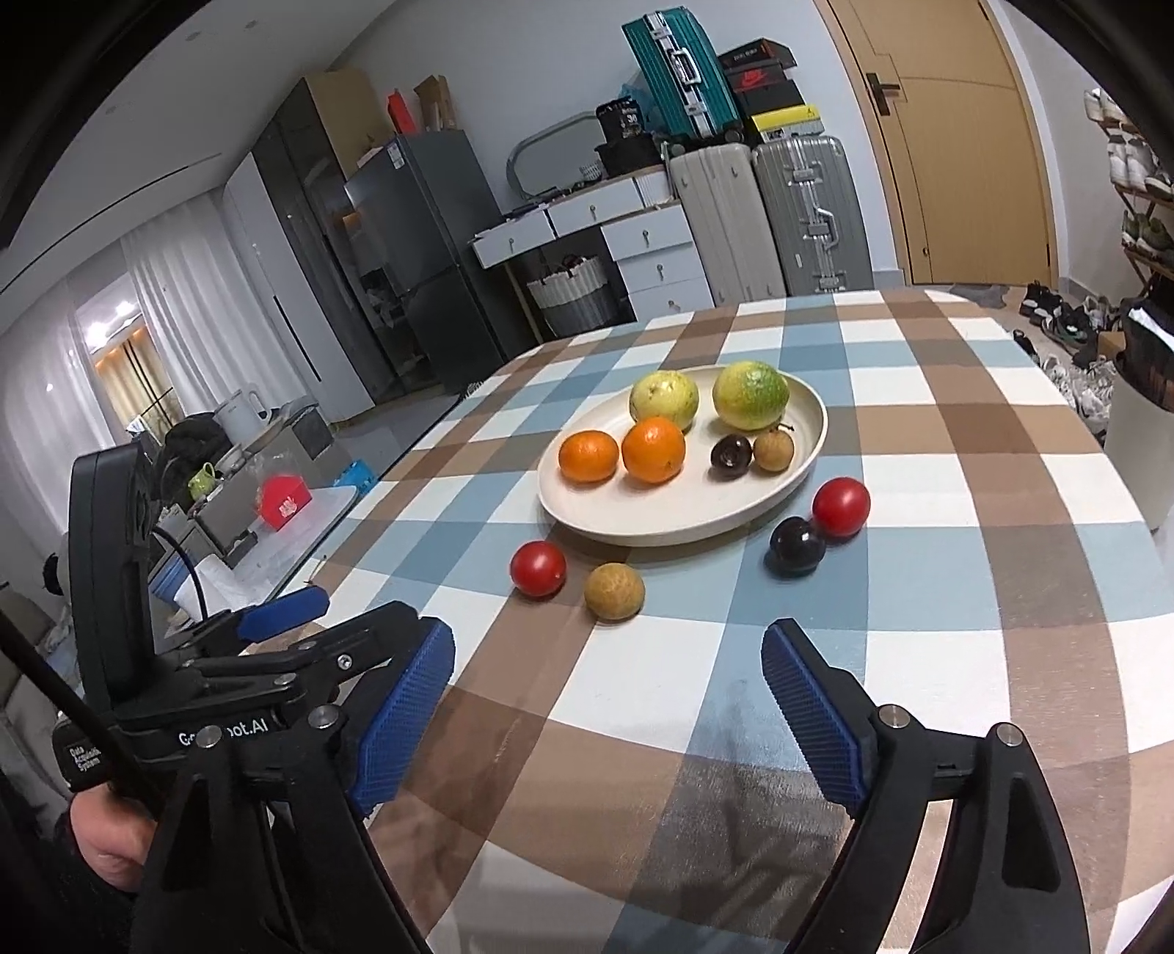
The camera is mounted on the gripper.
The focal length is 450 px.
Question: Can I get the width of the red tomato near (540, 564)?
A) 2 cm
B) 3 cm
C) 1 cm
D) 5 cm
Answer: B) 3 cm

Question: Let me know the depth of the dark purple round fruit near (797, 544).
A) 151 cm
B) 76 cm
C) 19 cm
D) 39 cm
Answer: C) 19 cm

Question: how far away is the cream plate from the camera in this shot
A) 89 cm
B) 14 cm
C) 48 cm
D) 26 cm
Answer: D) 26 cm

